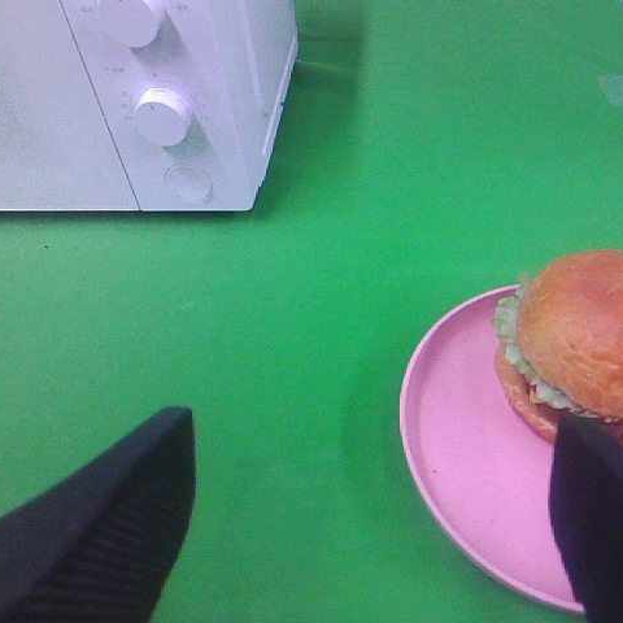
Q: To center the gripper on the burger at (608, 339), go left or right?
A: right
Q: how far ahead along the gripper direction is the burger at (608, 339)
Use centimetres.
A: 19.7 centimetres
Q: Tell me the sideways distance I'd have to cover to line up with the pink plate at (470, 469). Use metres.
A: right 0.052 metres
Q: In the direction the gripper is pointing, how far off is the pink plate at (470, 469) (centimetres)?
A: 22.0 centimetres
